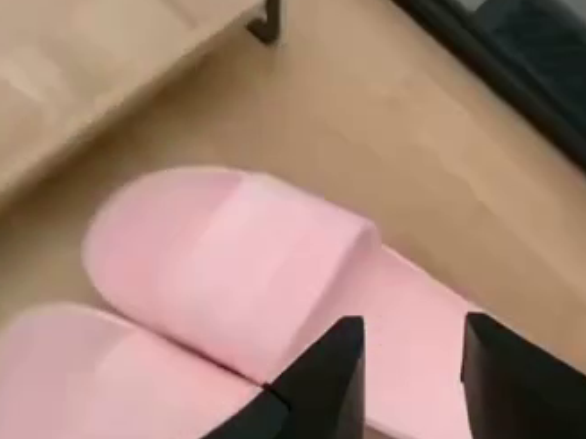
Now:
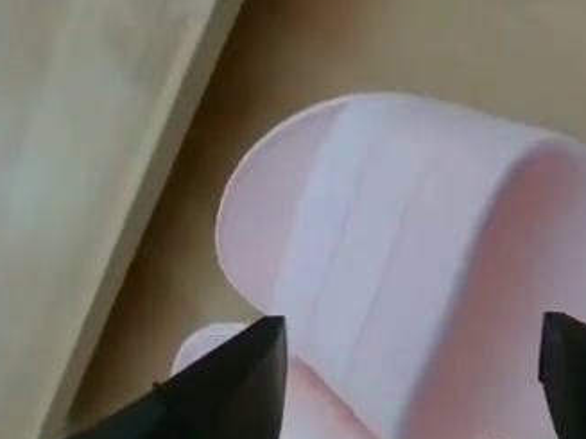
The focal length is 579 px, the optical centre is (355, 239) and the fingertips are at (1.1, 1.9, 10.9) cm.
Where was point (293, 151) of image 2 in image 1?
[200, 191]
